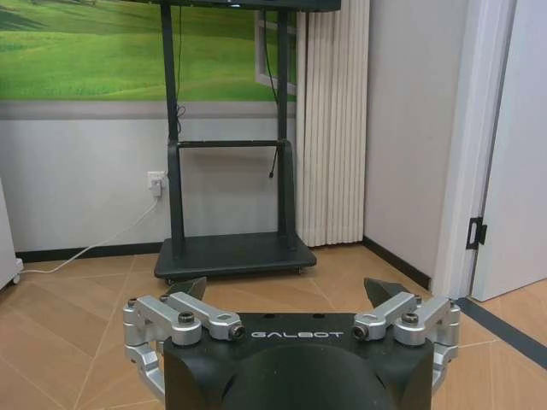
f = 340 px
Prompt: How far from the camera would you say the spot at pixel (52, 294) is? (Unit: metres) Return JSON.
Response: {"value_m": 1.335}

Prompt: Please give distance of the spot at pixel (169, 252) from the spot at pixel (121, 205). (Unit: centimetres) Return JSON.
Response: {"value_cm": 38.1}

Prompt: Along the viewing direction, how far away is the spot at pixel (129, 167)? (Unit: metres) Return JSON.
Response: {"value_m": 1.635}

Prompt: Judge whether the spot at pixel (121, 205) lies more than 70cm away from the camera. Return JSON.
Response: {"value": true}

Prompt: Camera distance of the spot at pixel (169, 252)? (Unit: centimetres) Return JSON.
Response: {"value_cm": 154.1}

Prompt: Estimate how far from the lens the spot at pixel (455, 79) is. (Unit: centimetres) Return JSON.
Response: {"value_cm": 115.6}

